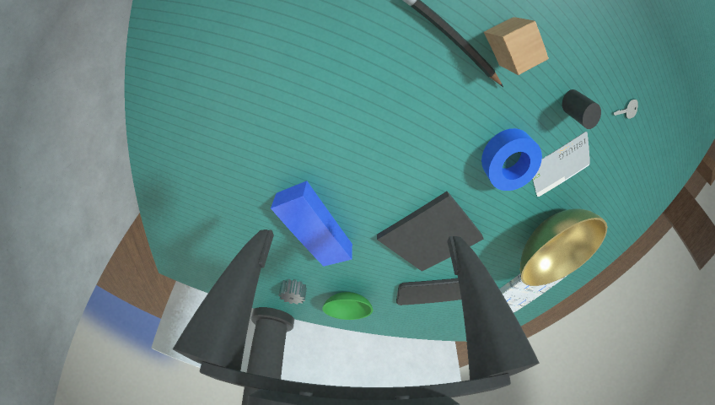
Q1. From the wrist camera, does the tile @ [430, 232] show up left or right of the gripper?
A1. right

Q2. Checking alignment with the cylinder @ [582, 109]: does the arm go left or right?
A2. right

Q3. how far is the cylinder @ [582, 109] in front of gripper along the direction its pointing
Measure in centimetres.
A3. 7.8 centimetres

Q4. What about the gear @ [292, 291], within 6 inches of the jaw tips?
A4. nope

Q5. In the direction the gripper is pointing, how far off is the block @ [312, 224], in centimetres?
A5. 7.2 centimetres

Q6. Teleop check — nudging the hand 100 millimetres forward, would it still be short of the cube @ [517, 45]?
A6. nope

